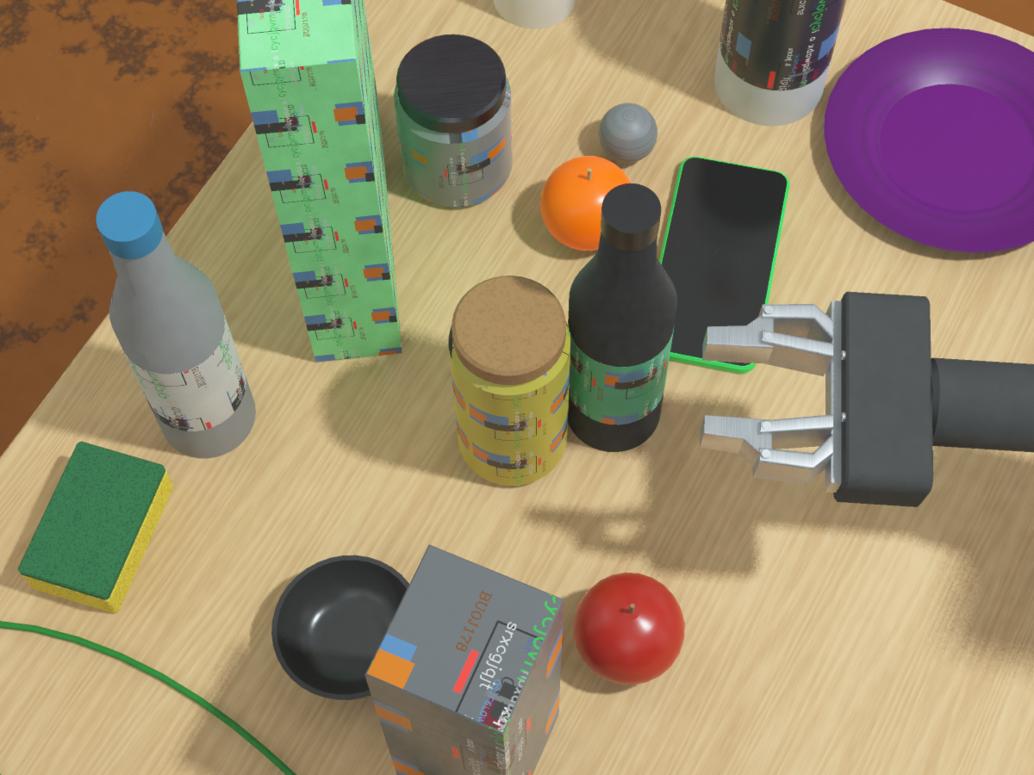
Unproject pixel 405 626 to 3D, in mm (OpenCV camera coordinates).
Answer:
(-52, 111, 765)

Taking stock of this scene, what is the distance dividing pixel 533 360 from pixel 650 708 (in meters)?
0.221

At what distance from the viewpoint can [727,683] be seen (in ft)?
3.138

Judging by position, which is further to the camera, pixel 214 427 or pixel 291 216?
pixel 214 427

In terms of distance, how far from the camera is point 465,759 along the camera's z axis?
82.0 cm

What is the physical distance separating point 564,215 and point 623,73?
159mm

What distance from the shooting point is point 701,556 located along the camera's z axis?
992mm

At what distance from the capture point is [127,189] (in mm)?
1979

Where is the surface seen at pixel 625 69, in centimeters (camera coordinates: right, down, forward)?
(7.6, -22.3, 115.5)

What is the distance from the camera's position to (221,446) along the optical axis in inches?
39.97

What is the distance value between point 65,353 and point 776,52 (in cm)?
107.8

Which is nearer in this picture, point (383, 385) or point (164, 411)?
point (164, 411)

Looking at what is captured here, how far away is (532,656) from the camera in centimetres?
75.8

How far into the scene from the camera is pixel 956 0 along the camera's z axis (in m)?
2.092

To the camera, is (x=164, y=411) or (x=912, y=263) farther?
(x=912, y=263)

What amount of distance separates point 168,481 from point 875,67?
553 mm

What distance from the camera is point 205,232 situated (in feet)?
3.604
